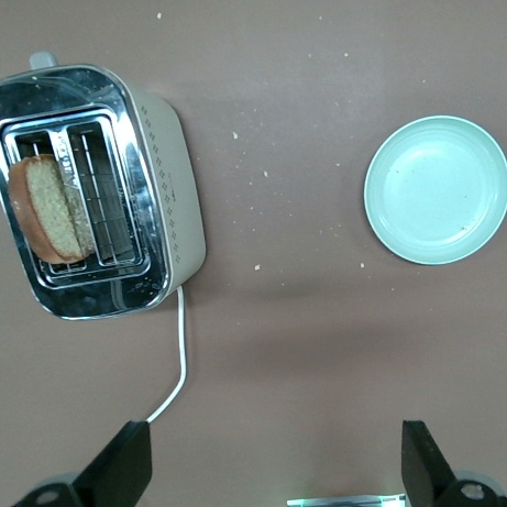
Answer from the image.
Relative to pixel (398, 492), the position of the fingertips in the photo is higher.
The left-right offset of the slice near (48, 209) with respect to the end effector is 22.8 centimeters to the left.
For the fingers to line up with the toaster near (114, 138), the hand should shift 17.2 centimeters to the left.
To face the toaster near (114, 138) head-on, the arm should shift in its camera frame up.
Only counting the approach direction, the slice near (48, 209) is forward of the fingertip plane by 23.8 centimeters.
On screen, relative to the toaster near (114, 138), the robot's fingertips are lower.
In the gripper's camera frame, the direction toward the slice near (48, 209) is up.
